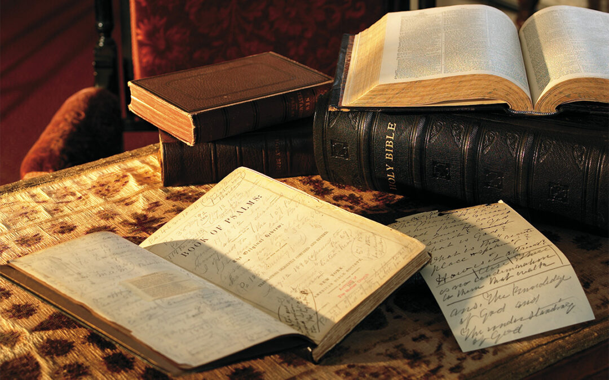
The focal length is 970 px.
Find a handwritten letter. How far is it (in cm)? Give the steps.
Location: (496, 276)
Endpoints: (400, 219), (589, 320)
Apparent size = sqrt((589 - 400)^2 + (320 - 219)^2) = 214 px
Real size: about 16.0 cm
Distance = focal length * real size / apparent size = 970 * 16.0 / 214 = 72.5 cm
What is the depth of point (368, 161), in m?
0.872
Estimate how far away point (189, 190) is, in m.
0.925
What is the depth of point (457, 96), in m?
0.816
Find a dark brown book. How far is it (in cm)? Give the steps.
Location: (227, 96)
Endpoints: (130, 108), (329, 83)
Apparent size = sqrt((329 - 130)^2 + (108 - 83)^2) = 201 px
Real size: about 19.4 cm
Distance = focal length * real size / apparent size = 970 * 19.4 / 201 = 93.6 cm
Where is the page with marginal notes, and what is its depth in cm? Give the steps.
Location: (151, 298)
Endpoints: (22, 256), (295, 332)
Apparent size = sqrt((295 - 22)^2 + (332 - 256)^2) = 283 px
Real size: about 19.4 cm
Distance = focal length * real size / apparent size = 970 * 19.4 / 283 = 66.5 cm
